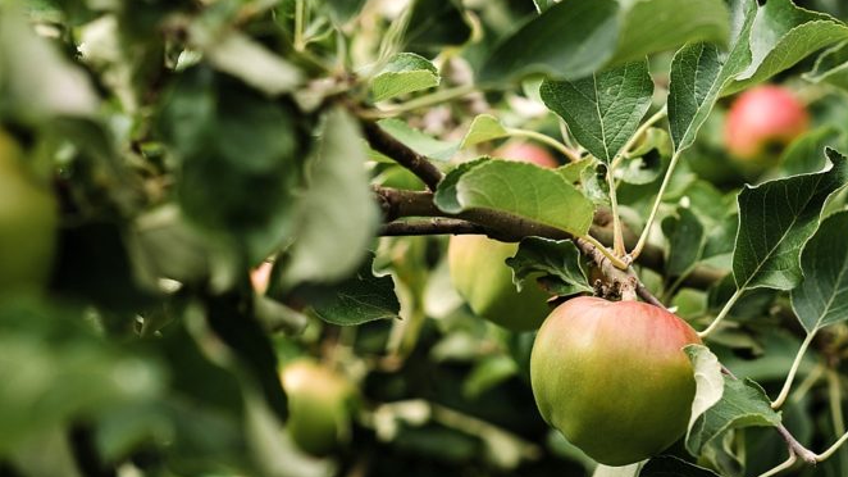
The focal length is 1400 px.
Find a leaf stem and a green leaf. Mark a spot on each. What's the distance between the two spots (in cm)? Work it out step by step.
Leaf stem: pixel (793, 371), depth ≈ 53.4 cm
Green leaf: pixel (714, 58), depth ≈ 56.6 cm
Offset across the image ≈ 12.6 cm
Depth offset = 56.6 − 53.4 = 3.2 cm
Distance = √(offset across the image² + depth offset²) = √(12.6² + 3.2²) = 13.0 cm
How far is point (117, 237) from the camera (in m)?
0.414
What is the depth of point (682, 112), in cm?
57.2
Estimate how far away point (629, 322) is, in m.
0.516
